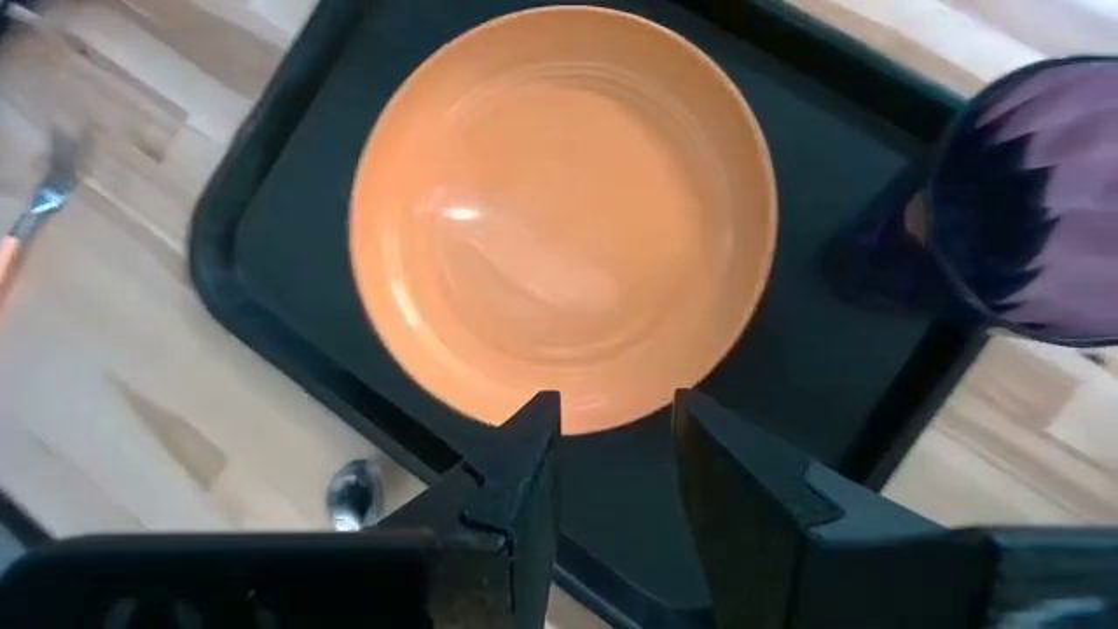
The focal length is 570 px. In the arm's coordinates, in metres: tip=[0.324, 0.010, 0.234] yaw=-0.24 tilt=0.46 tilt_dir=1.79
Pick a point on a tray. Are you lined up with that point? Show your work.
Tray: at (841, 374)
Where the gripper would land: (670, 366)
Offset right in the image ≈ 0.098 m
Offset up in the image ≈ -0.005 m
Image right, in the arm's axes = (cos(yaw), sin(yaw)) = (cos(-0.24), sin(-0.24)) = (0.971, -0.238)
Image up, in the arm's axes = (-sin(yaw), cos(yaw)) = (0.238, 0.971)
Move = offset right × image right + offset up × image up = 0.098 × (0.971, -0.238) + (-0.005) × (0.238, 0.971) = (0.094, -0.028) m
Target = tip + move = (0.324, 0.010) + (0.094, -0.028) = (0.418, -0.018) m
Distance to move = √(0.094² + (-0.028)²) = 0.098 m
Lined up (within 0.02 m)? 0.098 ≥ 0.02, so no
